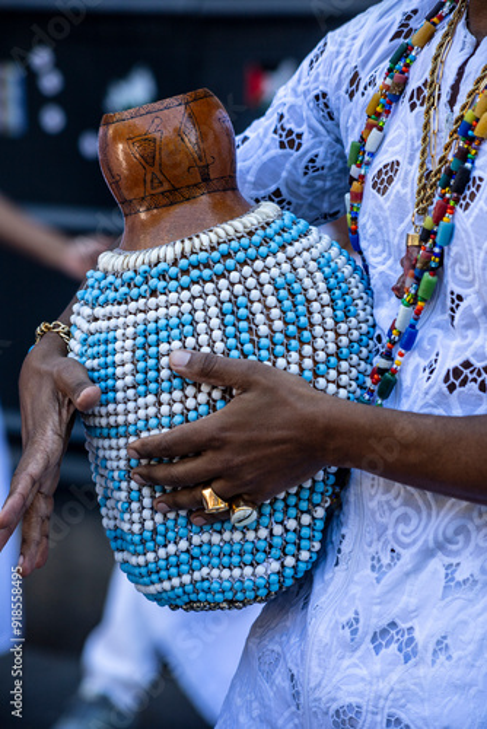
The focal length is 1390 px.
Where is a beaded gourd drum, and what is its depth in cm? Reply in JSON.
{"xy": [219, 315], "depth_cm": 110.6}
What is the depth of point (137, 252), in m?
1.144
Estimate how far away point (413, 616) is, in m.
1.100
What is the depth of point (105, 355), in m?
1.142
